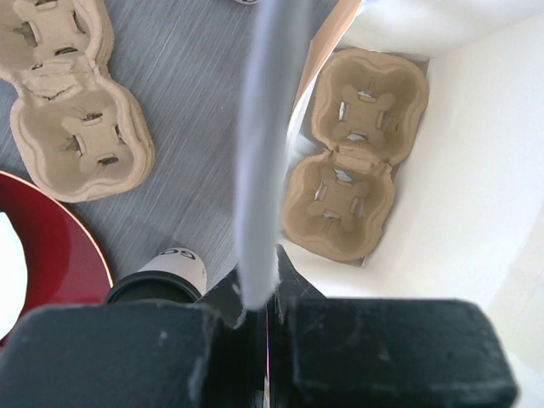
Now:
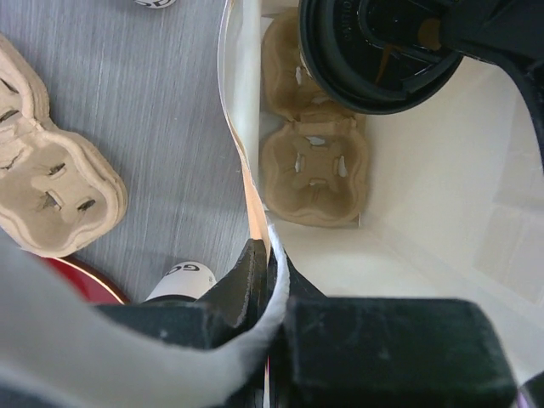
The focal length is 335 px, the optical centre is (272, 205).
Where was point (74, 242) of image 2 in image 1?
[87, 192]
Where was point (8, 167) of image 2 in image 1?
[51, 99]
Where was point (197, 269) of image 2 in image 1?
[193, 257]
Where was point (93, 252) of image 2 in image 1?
[94, 210]
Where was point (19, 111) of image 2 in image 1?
[78, 50]
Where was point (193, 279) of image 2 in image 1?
[187, 265]
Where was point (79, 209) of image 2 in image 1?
[99, 162]
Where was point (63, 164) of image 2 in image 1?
[100, 114]
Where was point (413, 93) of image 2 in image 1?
moved
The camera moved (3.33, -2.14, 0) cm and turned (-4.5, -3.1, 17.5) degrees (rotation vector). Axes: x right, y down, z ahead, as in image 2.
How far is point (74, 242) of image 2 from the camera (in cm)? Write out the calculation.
Match in image 1: (87, 192)
Lens distortion: small
Corrected for the turn = (87, 192) rotated by (4.5, 3.1, -17.5) degrees = (110, 219)
Disparity in x = 110 − 74 = 36 px
Pixels from centre = 110 − 272 = -162 px
Depth = (focal length × move right − pixels from centre × move ahead) ÷ disparity = (335 × 3.33 − (-162) × 0) ÷ 36 = (1115.55 − 0) ÷ 36 = 1115.55 ÷ 36 = 31.0 cm
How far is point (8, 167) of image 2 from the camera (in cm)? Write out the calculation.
Match in image 1: (51, 99)
Lens distortion: small
Corrected for the turn = (51, 99) rotated by (4.5, 3.1, -17.5) degrees = (47, 143)
Disparity in x = 47 − 8 = 39 px
Pixels from centre = 47 − 272 = -225 px
Depth = (focal length × move right − pixels from centre × move ahead) ÷ disparity = (335 × 3.33 − (-225) × 0) ÷ 39 = (1115.55 − 0) ÷ 39 = 1115.55 ÷ 39 = 28.6 cm
